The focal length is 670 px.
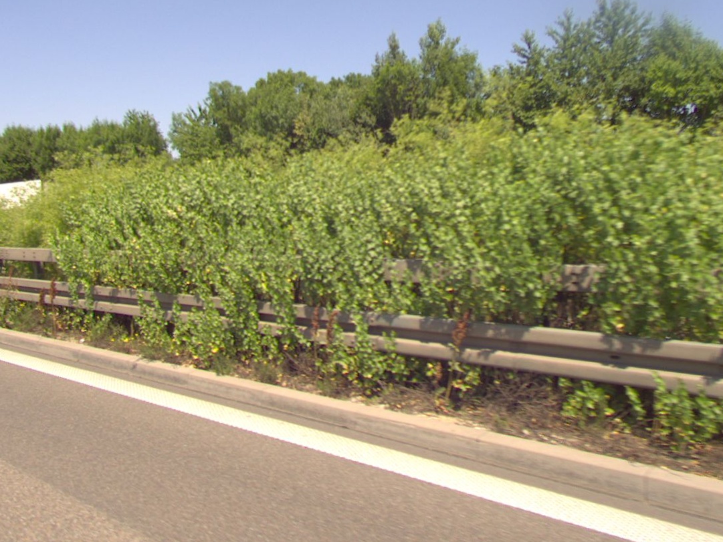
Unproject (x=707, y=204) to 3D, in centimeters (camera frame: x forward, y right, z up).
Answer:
(402, 204, 39)

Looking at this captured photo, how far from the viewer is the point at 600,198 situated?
457 cm

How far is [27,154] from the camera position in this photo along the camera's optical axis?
6691 centimetres

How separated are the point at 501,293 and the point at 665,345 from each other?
126cm

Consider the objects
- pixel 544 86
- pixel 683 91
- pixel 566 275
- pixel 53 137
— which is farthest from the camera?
pixel 53 137

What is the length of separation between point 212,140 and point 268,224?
41990mm

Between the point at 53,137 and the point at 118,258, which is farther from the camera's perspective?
the point at 53,137

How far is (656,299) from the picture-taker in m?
4.06

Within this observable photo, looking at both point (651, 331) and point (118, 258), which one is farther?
point (118, 258)

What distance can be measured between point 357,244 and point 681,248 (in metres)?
2.56

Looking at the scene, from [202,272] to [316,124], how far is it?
3506cm

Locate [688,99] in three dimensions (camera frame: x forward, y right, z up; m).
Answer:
(29.49, 14.33, 7.32)

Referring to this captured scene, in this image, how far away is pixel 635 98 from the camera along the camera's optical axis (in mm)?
31222

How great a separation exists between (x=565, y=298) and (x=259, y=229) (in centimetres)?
309

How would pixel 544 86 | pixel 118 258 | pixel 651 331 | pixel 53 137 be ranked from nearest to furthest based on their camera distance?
pixel 651 331 → pixel 118 258 → pixel 544 86 → pixel 53 137

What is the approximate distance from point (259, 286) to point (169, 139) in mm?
50403

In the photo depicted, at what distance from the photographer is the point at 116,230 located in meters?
8.41

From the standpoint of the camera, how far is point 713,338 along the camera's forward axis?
13.1ft

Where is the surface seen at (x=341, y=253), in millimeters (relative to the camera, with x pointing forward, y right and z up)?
(5816, -176, 150)

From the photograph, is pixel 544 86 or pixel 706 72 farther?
pixel 544 86

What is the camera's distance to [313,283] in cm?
581

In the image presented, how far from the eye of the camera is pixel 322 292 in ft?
18.6

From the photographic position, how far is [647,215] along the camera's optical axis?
167 inches
